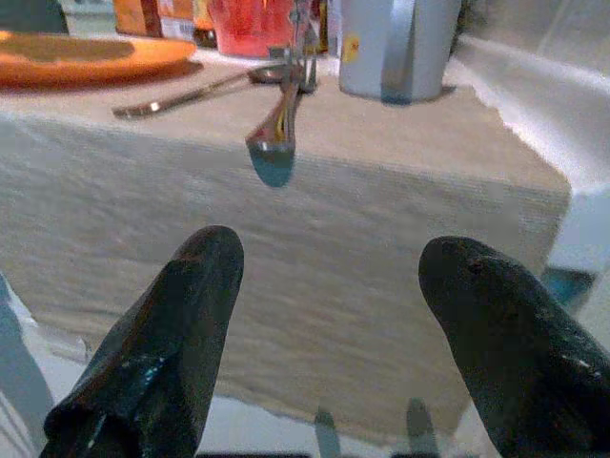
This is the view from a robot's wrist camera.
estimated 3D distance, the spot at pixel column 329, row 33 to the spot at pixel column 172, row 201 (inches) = 16.5
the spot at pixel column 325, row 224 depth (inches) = 7.1
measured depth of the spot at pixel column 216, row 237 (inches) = 3.7
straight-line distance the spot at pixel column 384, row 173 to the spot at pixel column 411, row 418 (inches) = 6.6
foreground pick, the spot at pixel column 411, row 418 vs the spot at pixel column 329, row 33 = spot at pixel column 411, row 418
